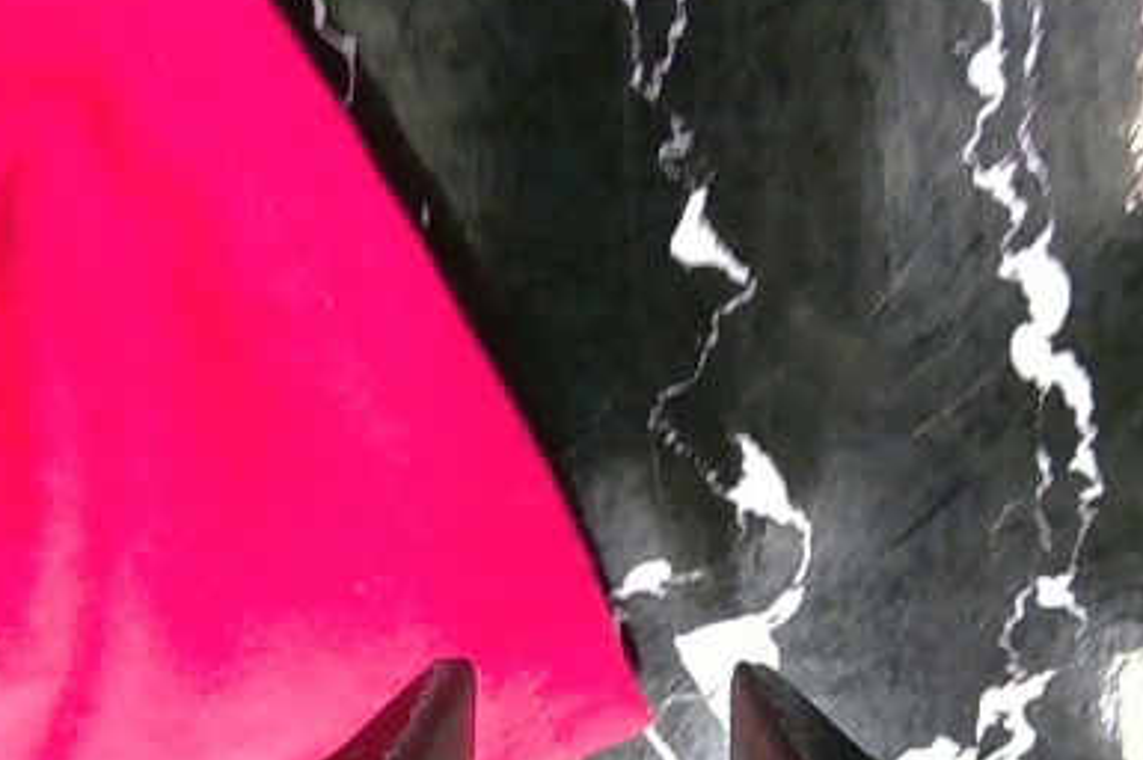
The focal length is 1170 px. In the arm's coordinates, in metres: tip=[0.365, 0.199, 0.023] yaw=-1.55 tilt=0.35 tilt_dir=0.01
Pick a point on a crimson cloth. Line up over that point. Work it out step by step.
Crimson cloth: pixel (96, 452)
Going straight down, the gripper lands at: (598, 637)
Gap right in the picture ≈ -0.059 m
Gap up in the picture ≈ 0.031 m
Picture right, in the arm's axes = (cos(yaw), sin(yaw)) = (cos(-1.55), sin(-1.55)) = (0.021, -1.000)
Picture up, in the arm's axes = (-sin(yaw), cos(yaw)) = (1.000, 0.021)
Move = gap right × picture right + gap up × picture up = -0.059 × (0.021, -1.000) + 0.031 × (1.000, 0.021) = (0.030, 0.060) m
Target = tip + move = (0.365, 0.199) + (0.030, 0.060) = (0.395, 0.259) m
Length of the move = √(0.030² + 0.060²) = 0.067 m
Already lined up (within 0.02 m)? 0.067 ≥ 0.02, so no
